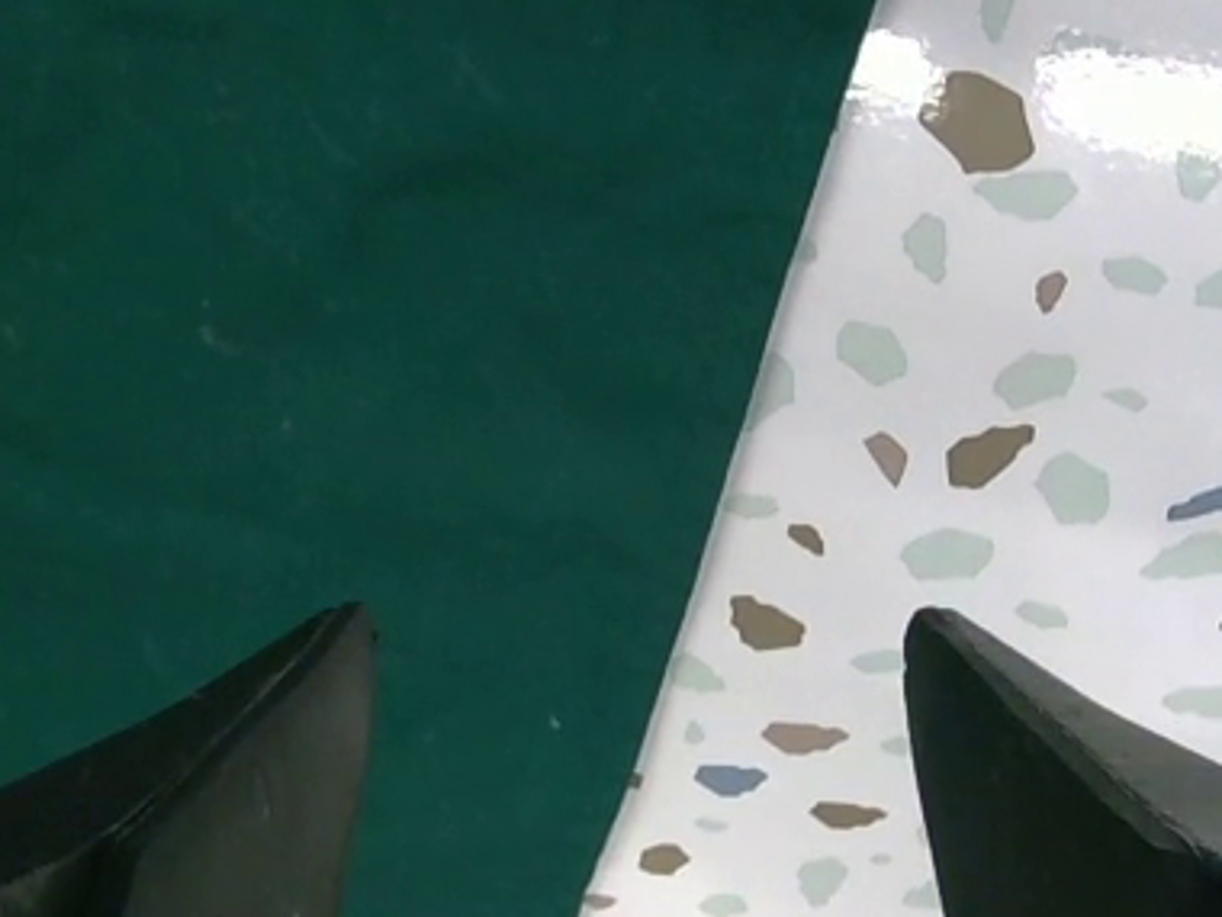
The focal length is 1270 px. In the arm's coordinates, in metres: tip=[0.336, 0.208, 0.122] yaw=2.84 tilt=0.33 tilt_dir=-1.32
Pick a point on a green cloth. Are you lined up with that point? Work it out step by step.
Green cloth: pixel (207, 149)
Where the gripper would land: (745, 261)
Gap right in the picture ≈ -0.104 m
Gap up in the picture ≈ 0.016 m
Picture right, in the arm's axes = (cos(yaw), sin(yaw)) = (cos(2.84), sin(2.84)) = (-0.955, 0.297)
Picture up, in the arm's axes = (-sin(yaw), cos(yaw)) = (-0.297, -0.955)
Move = gap right · picture right + gap up · picture up = -0.104 · (-0.955, 0.297) + 0.016 · (-0.297, -0.955) = (0.095, -0.046) m
New position = tip + move = (0.336, 0.208) + (0.095, -0.046) = (0.431, 0.162) m
Length of the move = √(0.095² + (-0.046)²) = 0.106 m
Lined up (within 0.02 m)? 0.106 ≥ 0.02, so no
